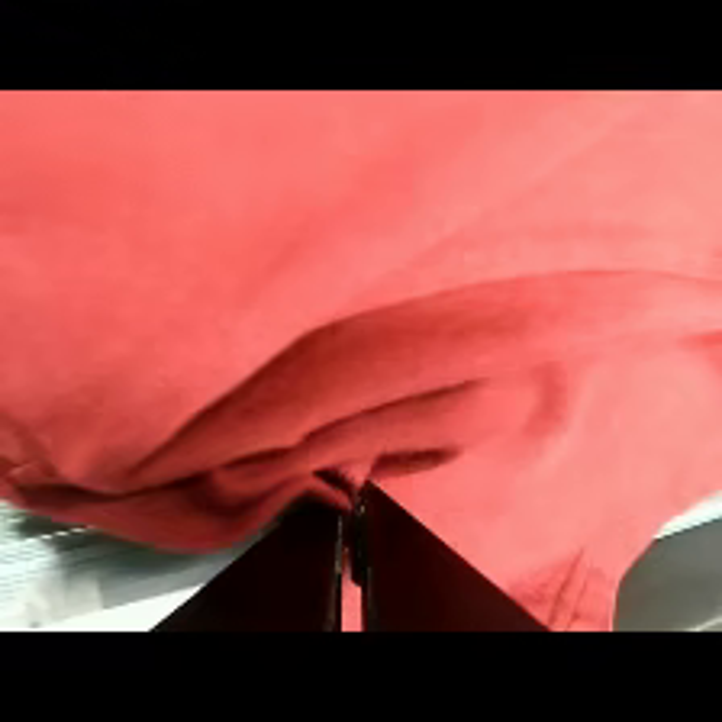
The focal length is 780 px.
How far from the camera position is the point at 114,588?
0.16 m

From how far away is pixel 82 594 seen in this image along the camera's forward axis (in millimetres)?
157

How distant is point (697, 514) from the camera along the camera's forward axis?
284 millimetres

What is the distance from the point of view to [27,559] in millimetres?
143

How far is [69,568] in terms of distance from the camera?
15.0cm

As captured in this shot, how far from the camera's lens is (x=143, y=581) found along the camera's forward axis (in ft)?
0.53

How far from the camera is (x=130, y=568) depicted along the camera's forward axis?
0.16 m

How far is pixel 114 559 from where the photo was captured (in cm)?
15.4

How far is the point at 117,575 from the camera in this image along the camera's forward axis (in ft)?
0.52
